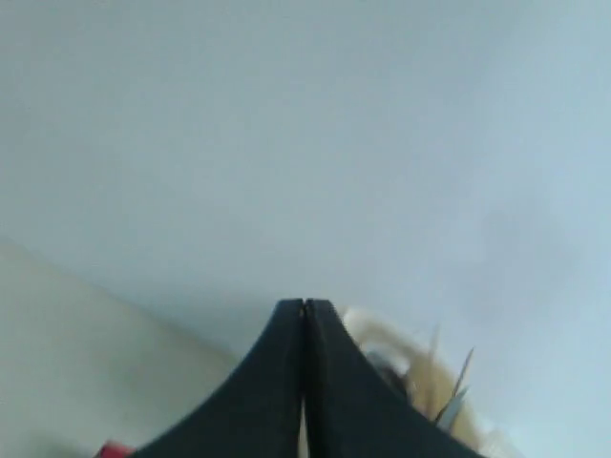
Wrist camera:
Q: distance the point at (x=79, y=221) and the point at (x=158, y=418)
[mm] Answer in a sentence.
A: The point at (x=158, y=418) lies at a distance from the point at (x=79, y=221) of about 310 mm.
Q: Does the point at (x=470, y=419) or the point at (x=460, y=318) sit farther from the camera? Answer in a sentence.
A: Looking at the point at (x=470, y=419) and the point at (x=460, y=318), the one further back is the point at (x=460, y=318).
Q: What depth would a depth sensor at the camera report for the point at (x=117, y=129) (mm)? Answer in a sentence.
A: The point at (x=117, y=129) lies at roughly 643 mm from the camera.
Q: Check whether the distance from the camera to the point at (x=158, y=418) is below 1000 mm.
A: yes
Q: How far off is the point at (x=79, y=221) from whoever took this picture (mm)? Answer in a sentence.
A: From where the picture was taken, the point at (x=79, y=221) is about 665 mm away.
